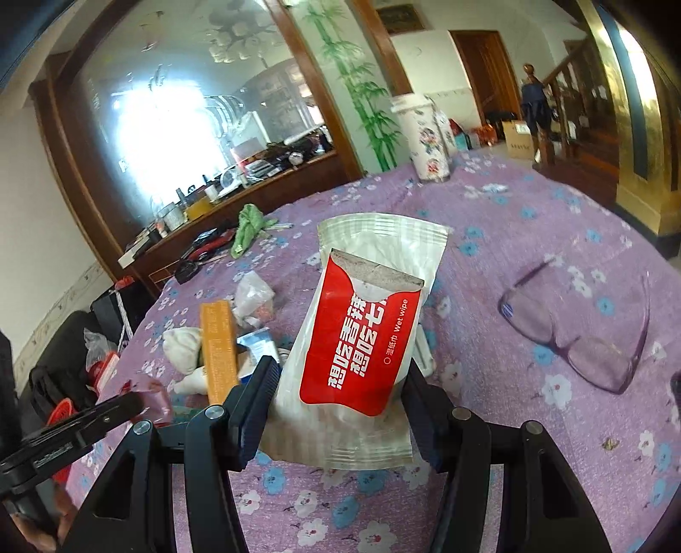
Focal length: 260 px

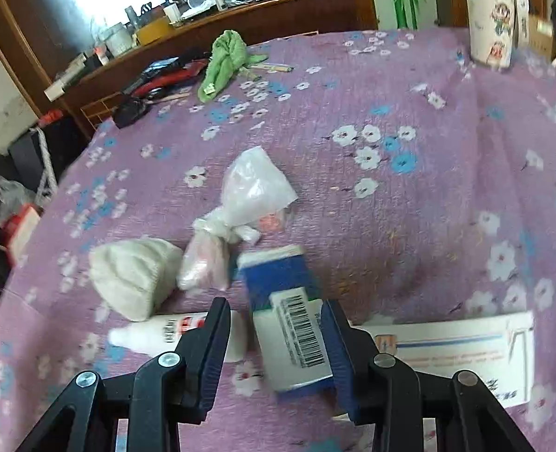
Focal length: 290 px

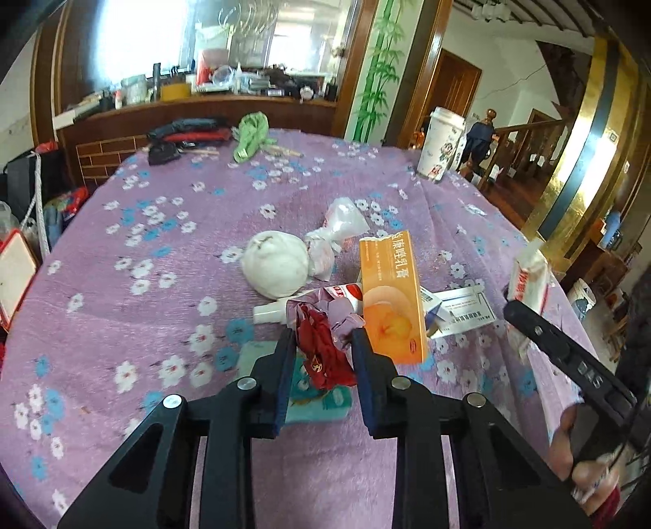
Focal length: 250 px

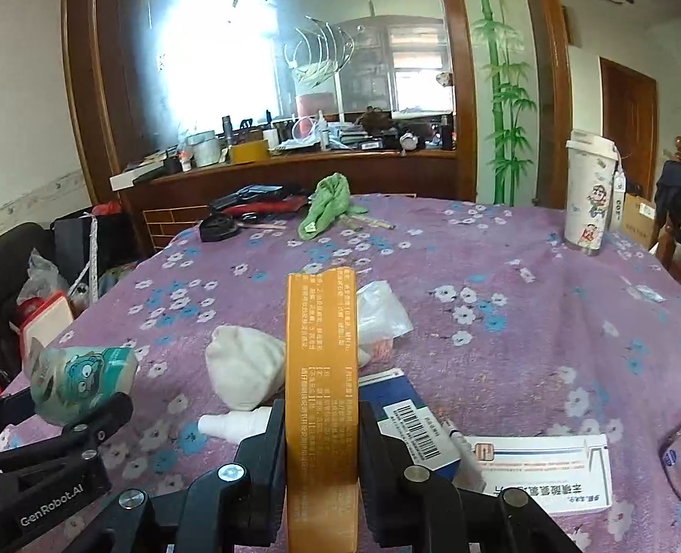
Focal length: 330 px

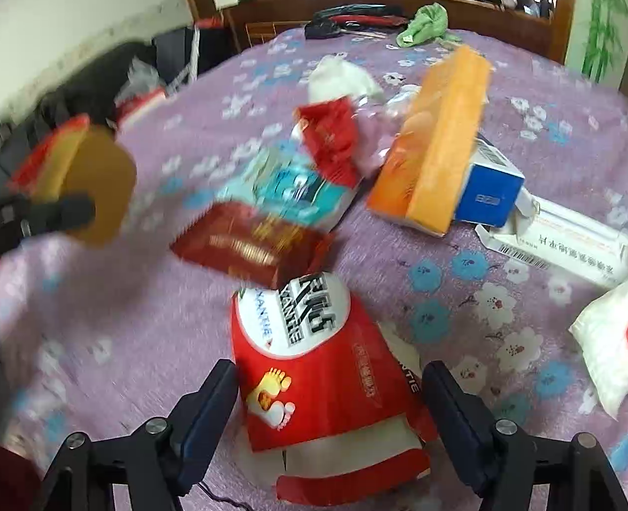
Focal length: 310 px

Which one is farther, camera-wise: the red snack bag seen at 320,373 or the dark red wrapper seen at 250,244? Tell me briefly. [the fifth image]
Farther: the dark red wrapper
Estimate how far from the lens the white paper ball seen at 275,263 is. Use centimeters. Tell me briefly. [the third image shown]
Roughly 19 cm.
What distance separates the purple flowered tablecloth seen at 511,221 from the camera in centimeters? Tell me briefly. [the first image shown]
Roughly 26 cm from the viewpoint.
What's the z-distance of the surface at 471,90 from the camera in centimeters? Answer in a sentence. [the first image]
The camera is 277 cm from the surface at 471,90.
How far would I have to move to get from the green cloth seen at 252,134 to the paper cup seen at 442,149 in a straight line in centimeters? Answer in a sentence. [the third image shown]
I'd say 43 cm.
